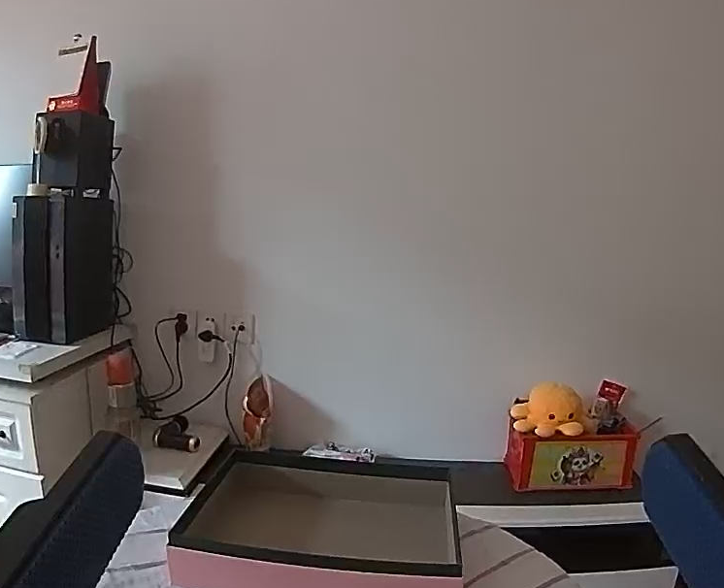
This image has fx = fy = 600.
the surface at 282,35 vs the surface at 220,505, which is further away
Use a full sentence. Seen from the camera, of the surface at 282,35 and the surface at 220,505 the further one is the surface at 282,35.
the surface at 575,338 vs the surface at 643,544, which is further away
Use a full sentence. Seen from the camera, of the surface at 575,338 and the surface at 643,544 the further one is the surface at 575,338.
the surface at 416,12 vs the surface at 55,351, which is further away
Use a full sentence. Seen from the camera, of the surface at 416,12 and the surface at 55,351 the further one is the surface at 416,12.
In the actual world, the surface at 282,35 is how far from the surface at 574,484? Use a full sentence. Between the surface at 282,35 and the surface at 574,484, the distance is 1.47 metres.
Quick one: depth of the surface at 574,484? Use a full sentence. The scene depth at the surface at 574,484 is 1.44 metres.
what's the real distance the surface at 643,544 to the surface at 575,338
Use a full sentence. distance from the surface at 643,544 to the surface at 575,338 is roughly 0.61 metres
